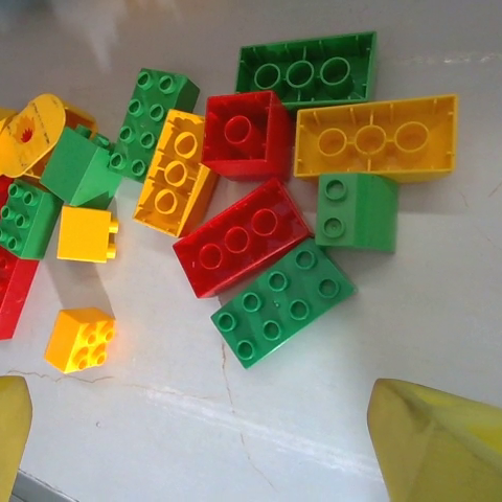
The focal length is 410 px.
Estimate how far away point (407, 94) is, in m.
0.190
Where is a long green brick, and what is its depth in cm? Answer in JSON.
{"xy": [160, 91], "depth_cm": 23.0}
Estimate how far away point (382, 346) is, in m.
0.188
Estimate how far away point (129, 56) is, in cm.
26.7
